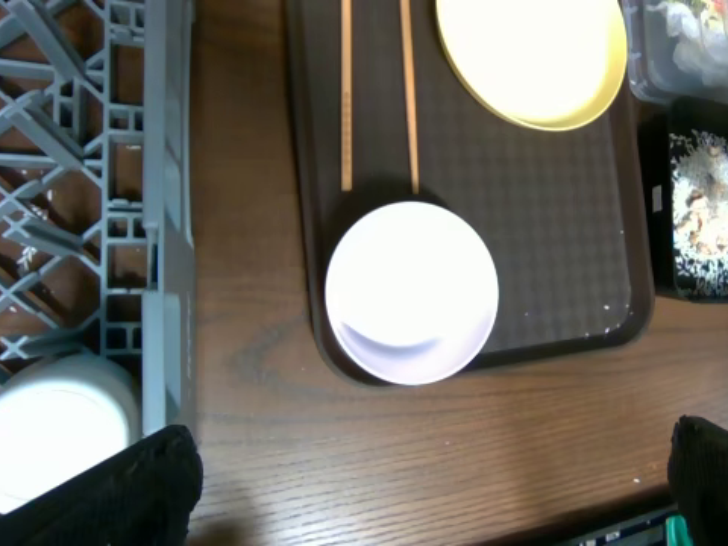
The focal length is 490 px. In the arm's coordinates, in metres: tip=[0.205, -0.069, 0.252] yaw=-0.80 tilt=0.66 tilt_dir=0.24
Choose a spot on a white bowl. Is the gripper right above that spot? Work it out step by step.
White bowl: at (411, 278)
Where the gripper would land: (283, 357)
Error right in the image: about 0.088 m
Error up in the image: about 0.058 m
Image right, in the arm's axes = (cos(yaw), sin(yaw)) = (cos(-0.80), sin(-0.80)) = (0.697, -0.717)
Image up, in the arm's axes = (-sin(yaw), cos(yaw)) = (0.717, 0.697)
Move = error right * image right + error up * image up = 0.088 * (0.697, -0.717) + 0.058 * (0.717, 0.697) = (0.103, -0.023) m
Target = tip + move = (0.205, -0.069) + (0.103, -0.023) = (0.308, -0.092) m
Length of the move = sqrt(0.103^2 + (-0.023)^2) = 0.106 m
Lined up (within 0.02 m)? 0.106 >= 0.02, so no
